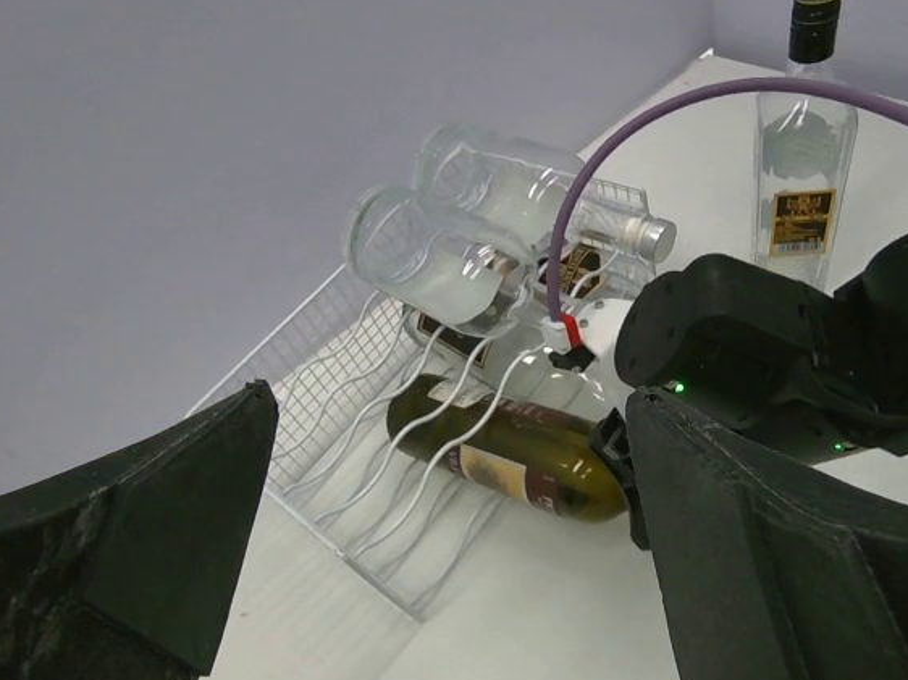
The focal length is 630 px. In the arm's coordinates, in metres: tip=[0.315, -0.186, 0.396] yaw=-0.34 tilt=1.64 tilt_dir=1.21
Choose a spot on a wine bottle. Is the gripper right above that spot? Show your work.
Wine bottle: at (530, 453)
Going straight down, the gripper lands: below the picture
Gap right in the picture ≈ -0.033 m
Gap up in the picture ≈ 0.165 m
Picture right, in the arm's axes = (cos(yaw), sin(yaw)) = (cos(-0.34), sin(-0.34)) = (0.943, -0.333)
Picture up, in the arm's axes = (-sin(yaw), cos(yaw)) = (0.333, 0.943)
Move = gap right × picture right + gap up × picture up = -0.033 × (0.943, -0.333) + 0.165 × (0.333, 0.943) = (0.024, 0.167) m
New position = tip + move = (0.315, -0.186) + (0.024, 0.167) = (0.339, -0.019) m
Length of the move = √(0.024² + 0.167²) = 0.169 m
Lined up (within 0.02 m)? 0.169 ≥ 0.02, so no
